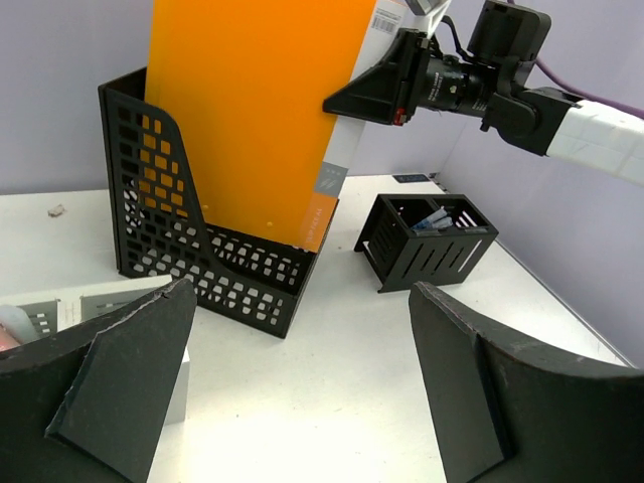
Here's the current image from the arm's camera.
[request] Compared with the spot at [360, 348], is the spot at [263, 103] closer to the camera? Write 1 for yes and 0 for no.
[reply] 1
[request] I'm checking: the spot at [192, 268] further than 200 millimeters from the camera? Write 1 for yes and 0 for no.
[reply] 1
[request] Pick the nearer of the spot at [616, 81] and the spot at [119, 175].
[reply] The spot at [119, 175] sits closer.
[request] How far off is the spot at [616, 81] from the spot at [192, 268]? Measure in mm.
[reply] Around 805 millimeters, point to point.
